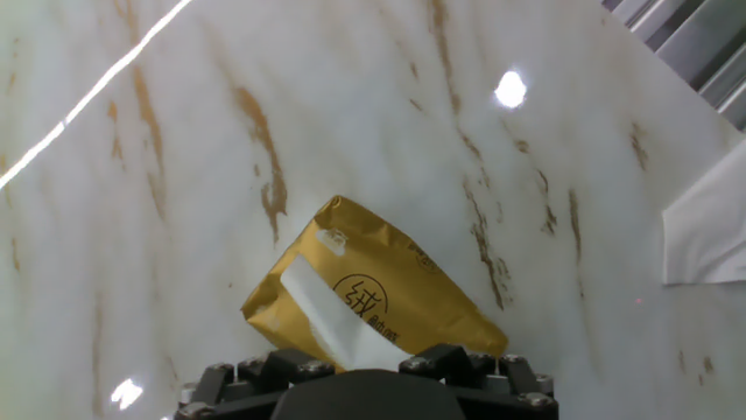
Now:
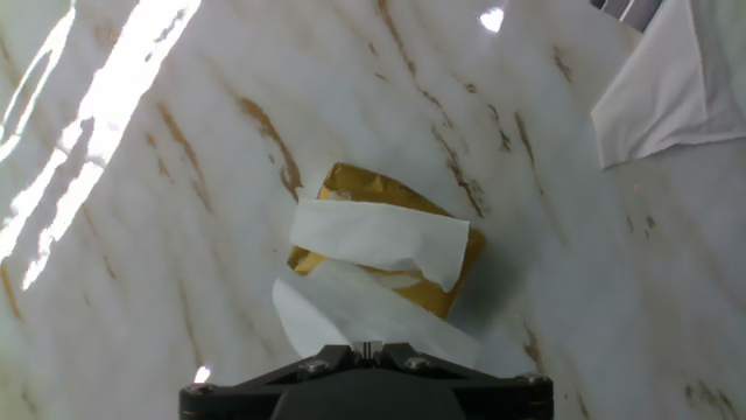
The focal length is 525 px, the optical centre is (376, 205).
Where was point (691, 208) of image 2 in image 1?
out of view
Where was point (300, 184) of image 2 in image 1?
[283, 210]
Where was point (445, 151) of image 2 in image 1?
[474, 214]
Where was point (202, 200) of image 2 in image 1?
[155, 200]
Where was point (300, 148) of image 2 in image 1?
[295, 167]
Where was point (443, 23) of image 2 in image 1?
[506, 61]
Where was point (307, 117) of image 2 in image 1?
[313, 130]
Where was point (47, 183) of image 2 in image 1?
out of view
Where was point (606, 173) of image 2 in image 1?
[666, 291]
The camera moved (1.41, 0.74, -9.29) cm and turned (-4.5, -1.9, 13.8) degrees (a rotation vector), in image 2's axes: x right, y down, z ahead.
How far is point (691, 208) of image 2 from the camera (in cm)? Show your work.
Match in image 1: out of view, so can't triangulate
Depth ≈ 41.3 cm
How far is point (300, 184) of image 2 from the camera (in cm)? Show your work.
Match in image 1: (283, 210)
Lens distortion: small
Corrected for the turn = (283, 210) rotated by (4.5, 1.9, -13.8) degrees = (300, 189)
Disparity in y = 189 - 184 = 5 px, too small to triangulate
Depth ≈ 43.4 cm
